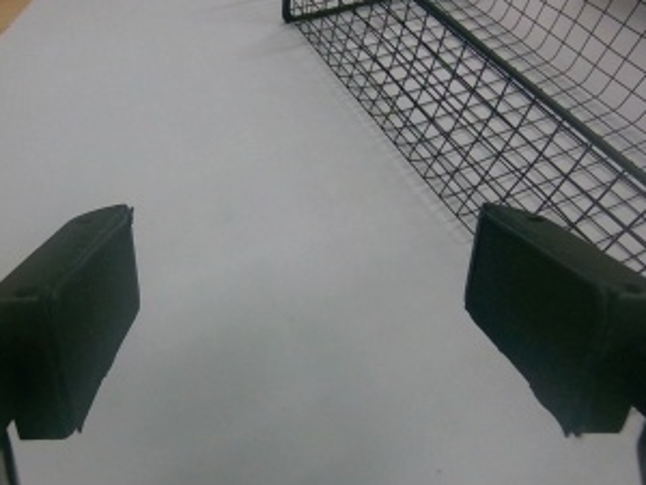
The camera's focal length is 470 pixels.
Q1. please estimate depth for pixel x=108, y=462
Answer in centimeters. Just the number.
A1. 15.2

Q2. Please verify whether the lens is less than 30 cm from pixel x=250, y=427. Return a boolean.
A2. True

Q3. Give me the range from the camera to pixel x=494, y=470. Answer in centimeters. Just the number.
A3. 17.0

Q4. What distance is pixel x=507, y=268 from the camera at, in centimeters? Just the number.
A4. 9.6

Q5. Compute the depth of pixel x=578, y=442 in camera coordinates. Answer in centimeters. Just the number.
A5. 18.0

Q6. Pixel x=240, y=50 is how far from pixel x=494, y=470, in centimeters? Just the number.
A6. 27.0

